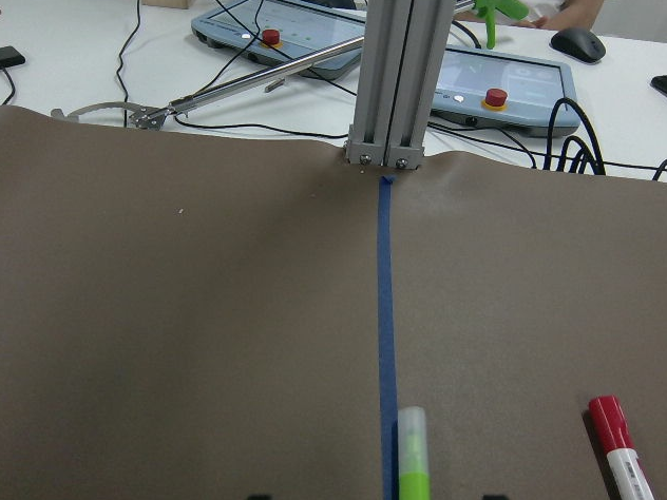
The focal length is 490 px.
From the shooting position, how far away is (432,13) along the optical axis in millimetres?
350

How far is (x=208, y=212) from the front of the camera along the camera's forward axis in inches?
15.24

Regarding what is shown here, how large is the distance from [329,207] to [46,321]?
0.217 metres

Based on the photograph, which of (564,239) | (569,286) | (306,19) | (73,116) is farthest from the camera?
(306,19)

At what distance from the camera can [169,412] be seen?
269 mm

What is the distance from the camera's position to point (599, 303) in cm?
35.1

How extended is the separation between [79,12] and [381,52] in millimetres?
808

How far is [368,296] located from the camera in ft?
1.110

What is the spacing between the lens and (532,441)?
0.274 metres

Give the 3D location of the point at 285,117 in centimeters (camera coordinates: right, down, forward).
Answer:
(-7.0, -19.2, 70.6)

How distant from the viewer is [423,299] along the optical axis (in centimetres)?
34.1

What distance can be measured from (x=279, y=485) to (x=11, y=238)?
10.36 inches

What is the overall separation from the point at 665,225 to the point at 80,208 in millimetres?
488

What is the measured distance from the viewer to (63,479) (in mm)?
241

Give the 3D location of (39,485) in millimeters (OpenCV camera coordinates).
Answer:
(-144, 116, 238)

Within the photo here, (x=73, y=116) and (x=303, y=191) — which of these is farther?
(x=73, y=116)

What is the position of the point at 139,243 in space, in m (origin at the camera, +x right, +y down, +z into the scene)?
(-0.142, -0.005, 0.358)

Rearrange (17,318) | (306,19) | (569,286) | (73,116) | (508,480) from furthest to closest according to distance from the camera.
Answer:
(306,19)
(73,116)
(569,286)
(17,318)
(508,480)

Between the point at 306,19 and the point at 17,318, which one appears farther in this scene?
the point at 306,19

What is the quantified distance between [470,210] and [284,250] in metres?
0.164

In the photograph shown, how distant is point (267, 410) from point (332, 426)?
0.124ft

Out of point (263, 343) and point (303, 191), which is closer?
point (263, 343)

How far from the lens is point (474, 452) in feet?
0.877
